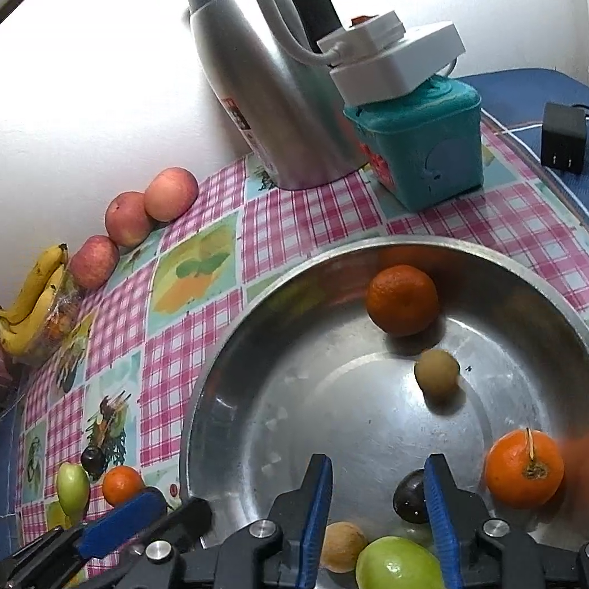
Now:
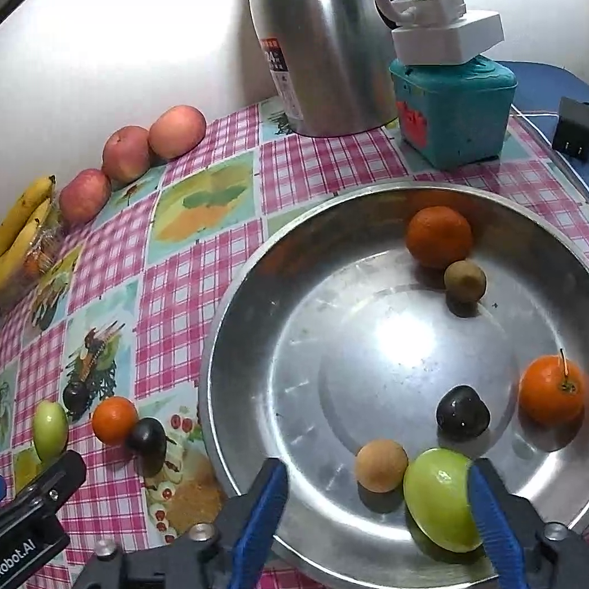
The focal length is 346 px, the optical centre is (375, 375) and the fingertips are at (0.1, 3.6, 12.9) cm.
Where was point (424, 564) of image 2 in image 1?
out of view
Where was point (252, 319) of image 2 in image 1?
[229, 397]
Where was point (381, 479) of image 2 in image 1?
[338, 561]
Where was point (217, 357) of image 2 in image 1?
[194, 438]
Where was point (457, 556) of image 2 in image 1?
out of view
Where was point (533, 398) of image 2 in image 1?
[497, 482]
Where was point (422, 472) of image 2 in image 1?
[371, 564]
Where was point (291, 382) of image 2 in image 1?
[267, 459]
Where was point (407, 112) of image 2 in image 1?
[370, 155]
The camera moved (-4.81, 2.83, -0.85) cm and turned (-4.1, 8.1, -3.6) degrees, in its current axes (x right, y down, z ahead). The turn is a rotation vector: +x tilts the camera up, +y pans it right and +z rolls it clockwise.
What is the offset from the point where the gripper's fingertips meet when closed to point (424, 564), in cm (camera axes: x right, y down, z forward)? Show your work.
In image 1: out of view, so can't triangulate
Depth by eye ~ 14.9 cm
Right of the camera ~ 2.4 cm
Down from the camera ~ 9.2 cm
From the fingertips = (right, down, depth) - fingertips = (2.4, 9.2, 14.9) - (0.1, 3.6, 12.9) = (2.3, 5.6, 2.0) cm
Would the fingertips close on that exact spot? no
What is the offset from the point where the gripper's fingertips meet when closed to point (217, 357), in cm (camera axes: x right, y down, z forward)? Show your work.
In image 1: (194, 438)
Lens distortion: too large to triangulate
Depth by eye ~ 18.0 cm
Right of the camera ~ -8.9 cm
Down from the camera ~ -1.0 cm
From the fingertips = (right, down, depth) - fingertips = (-8.9, -1.0, 18.0) - (0.1, 3.6, 12.9) = (-9.0, -4.6, 5.1) cm
Would the fingertips close on that exact spot? no
